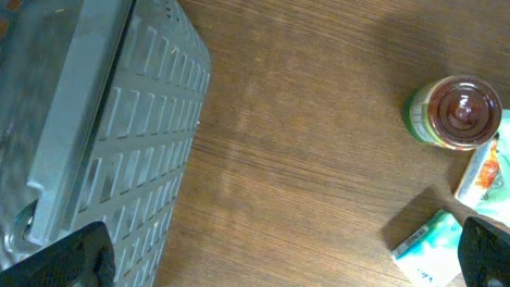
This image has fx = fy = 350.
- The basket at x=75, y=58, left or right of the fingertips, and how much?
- 76 mm to the left
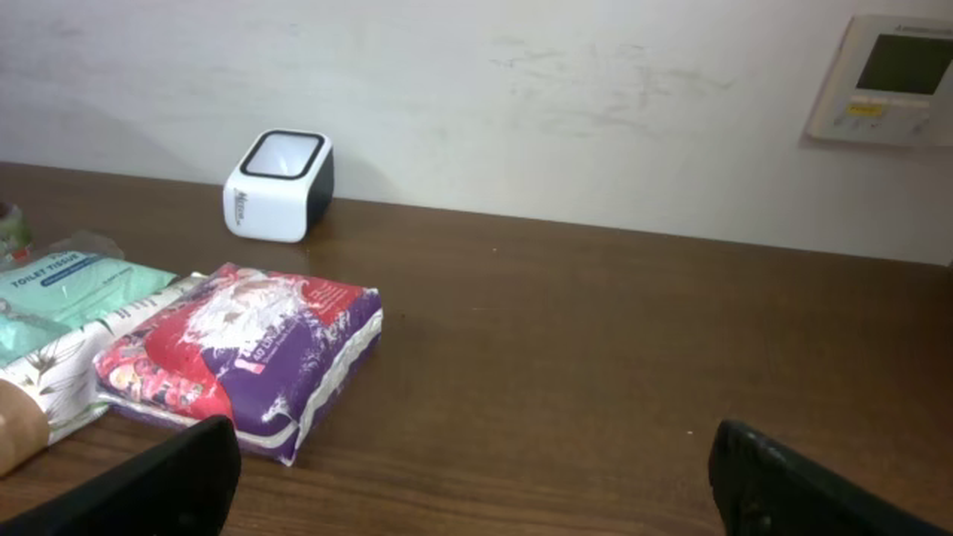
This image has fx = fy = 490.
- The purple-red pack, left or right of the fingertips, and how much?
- 128 mm to the left
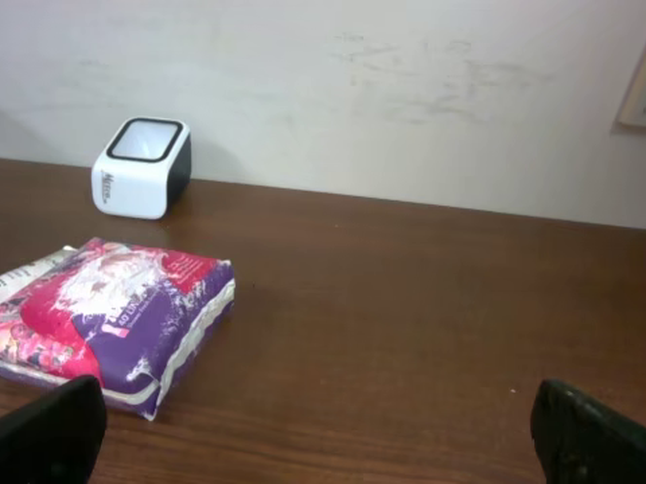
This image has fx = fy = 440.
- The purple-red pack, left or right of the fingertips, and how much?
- 130 mm to the left
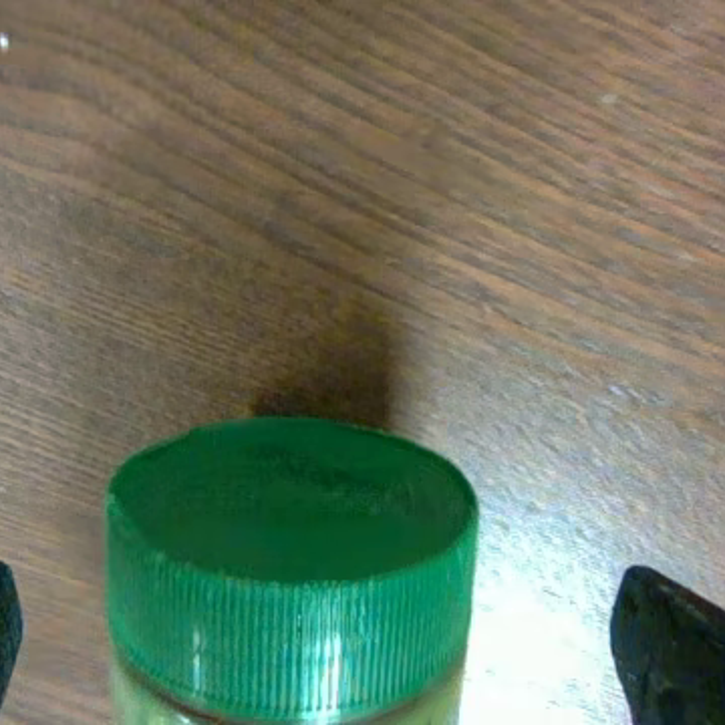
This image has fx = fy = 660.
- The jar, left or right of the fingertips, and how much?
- 3 mm to the left
